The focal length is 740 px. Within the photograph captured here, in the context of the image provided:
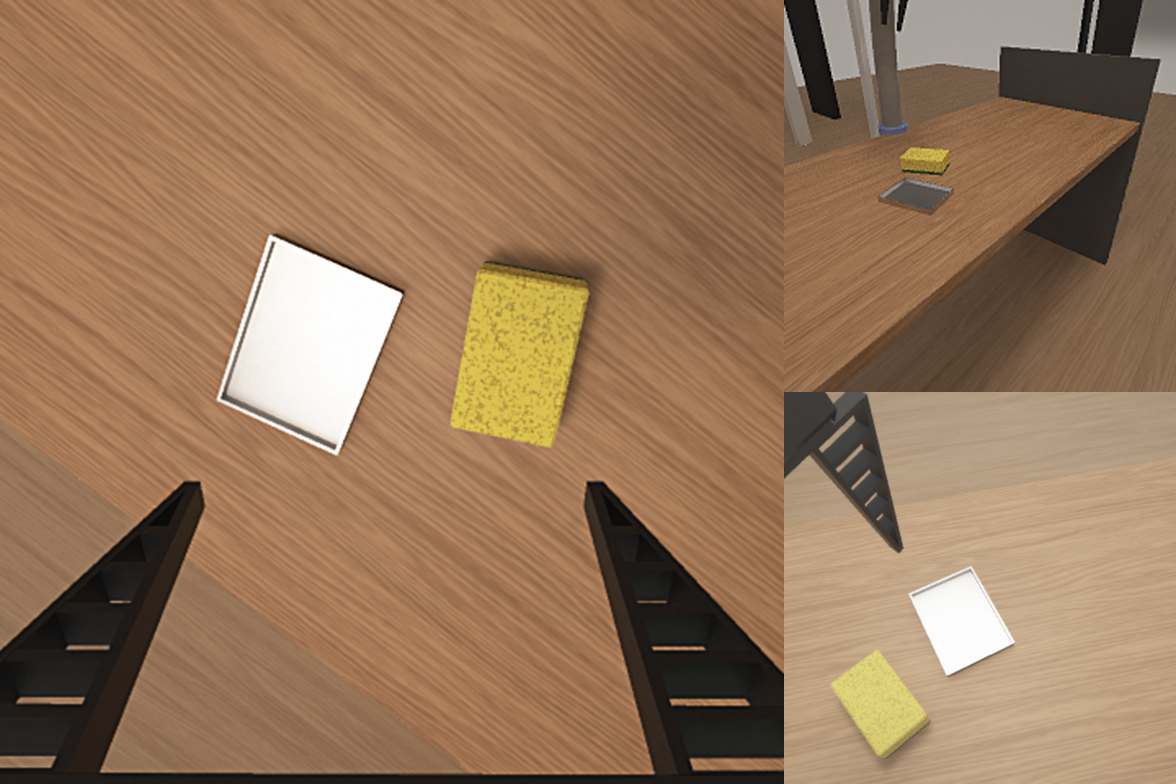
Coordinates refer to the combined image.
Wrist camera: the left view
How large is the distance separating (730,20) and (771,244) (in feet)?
0.412

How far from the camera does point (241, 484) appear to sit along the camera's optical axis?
0.556 m

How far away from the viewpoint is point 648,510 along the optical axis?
0.494m

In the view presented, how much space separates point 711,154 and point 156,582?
0.392 meters

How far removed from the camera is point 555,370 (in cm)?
44.0

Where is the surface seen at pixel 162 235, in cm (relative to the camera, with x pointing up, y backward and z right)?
(10.5, -50.8, -15.4)

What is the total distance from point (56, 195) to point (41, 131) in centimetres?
4.1

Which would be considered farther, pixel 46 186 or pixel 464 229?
pixel 46 186

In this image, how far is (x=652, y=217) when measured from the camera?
437 millimetres

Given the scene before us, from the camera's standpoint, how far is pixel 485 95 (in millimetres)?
437

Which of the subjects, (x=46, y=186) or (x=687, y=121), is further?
(x=46, y=186)

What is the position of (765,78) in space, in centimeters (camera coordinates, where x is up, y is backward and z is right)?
(17.3, -40.3, 20.7)

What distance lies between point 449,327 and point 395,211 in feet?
0.267

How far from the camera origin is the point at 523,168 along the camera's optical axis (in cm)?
44.5

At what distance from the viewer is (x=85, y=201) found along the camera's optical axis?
0.513 meters

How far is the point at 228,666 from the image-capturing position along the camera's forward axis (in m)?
1.440
